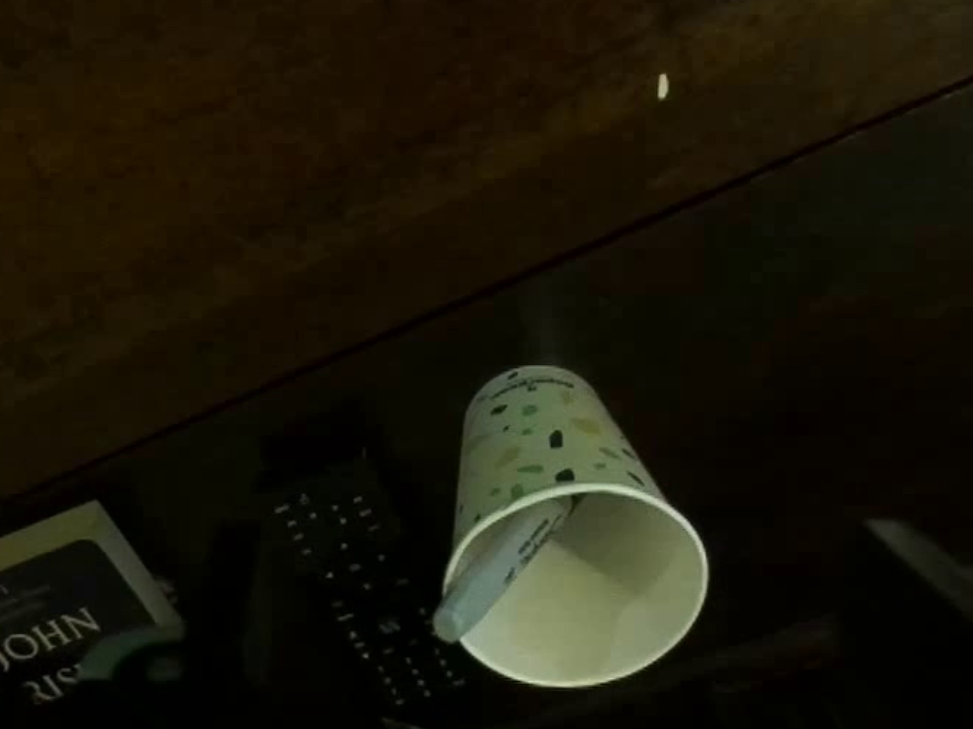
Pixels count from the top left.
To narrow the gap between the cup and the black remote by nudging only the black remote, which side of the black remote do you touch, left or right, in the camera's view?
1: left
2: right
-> 1
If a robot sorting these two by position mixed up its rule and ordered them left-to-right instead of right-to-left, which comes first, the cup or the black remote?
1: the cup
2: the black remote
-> 2
